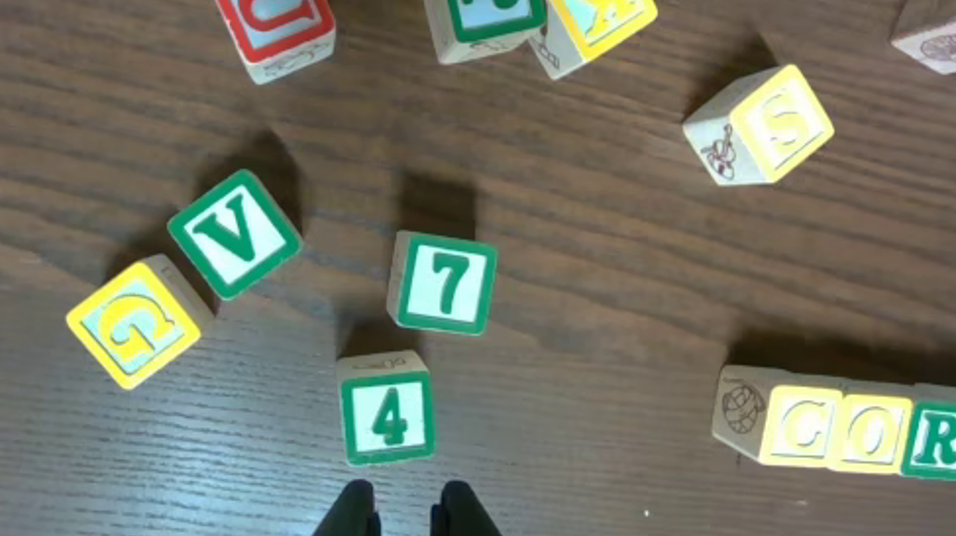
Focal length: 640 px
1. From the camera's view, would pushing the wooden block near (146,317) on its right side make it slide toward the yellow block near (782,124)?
No
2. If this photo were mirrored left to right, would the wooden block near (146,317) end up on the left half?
No
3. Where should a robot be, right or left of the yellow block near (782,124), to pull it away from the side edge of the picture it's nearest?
Left
